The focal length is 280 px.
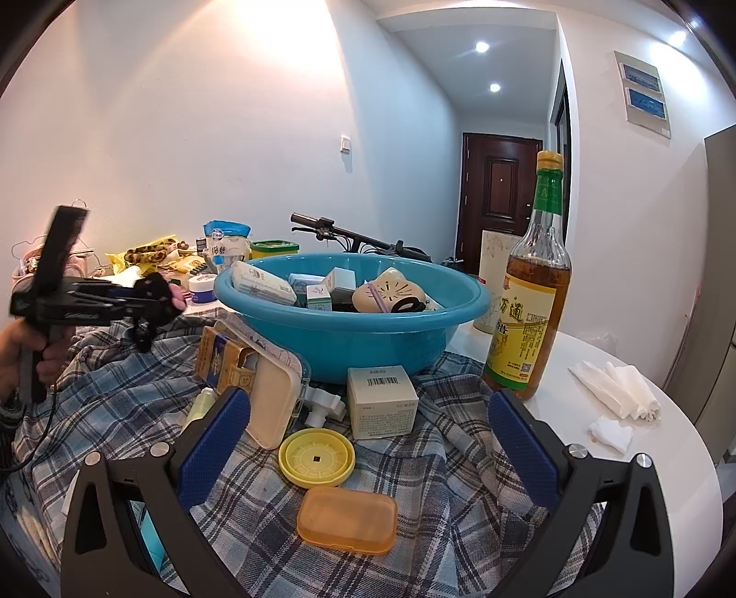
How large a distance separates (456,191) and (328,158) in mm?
2844

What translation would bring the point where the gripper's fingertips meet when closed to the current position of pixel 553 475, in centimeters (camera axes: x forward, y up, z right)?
(-7.2, -1.2, 5.2)

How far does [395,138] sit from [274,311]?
82.74 inches

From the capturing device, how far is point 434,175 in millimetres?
2726

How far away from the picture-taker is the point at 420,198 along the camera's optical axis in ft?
8.23

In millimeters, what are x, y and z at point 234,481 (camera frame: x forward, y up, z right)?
(162, -127, -97)

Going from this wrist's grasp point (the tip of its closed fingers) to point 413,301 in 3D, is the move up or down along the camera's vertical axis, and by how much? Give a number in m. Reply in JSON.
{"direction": "up", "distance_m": 0.042}

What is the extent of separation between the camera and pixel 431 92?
7.310 ft

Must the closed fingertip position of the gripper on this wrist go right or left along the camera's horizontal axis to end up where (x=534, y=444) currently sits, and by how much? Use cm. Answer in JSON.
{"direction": "right", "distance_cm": 5.3}

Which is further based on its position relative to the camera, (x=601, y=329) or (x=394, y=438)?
(x=601, y=329)

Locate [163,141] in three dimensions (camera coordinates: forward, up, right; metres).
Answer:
(0.612, 0.532, -0.651)

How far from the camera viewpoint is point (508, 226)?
355.3 centimetres

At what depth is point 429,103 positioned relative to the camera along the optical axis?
7.420ft

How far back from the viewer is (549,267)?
0.23 metres

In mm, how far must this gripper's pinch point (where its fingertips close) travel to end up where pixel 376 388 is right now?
103

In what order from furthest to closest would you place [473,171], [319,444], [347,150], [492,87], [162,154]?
1. [473,171]
2. [492,87]
3. [347,150]
4. [162,154]
5. [319,444]

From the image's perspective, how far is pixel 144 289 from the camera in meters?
0.23

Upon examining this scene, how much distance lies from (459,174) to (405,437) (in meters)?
4.11

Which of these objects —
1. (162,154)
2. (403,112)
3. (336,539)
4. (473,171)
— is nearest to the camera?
(336,539)

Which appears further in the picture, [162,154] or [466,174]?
[466,174]

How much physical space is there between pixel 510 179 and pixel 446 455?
415.8 cm

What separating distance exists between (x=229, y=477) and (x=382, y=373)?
0.16 metres

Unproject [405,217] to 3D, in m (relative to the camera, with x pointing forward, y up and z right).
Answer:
(2.311, 0.766, 0.334)

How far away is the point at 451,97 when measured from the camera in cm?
271.7

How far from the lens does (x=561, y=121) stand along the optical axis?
1.87m

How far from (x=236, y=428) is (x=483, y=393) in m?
0.21

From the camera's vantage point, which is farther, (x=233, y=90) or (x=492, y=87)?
(x=492, y=87)
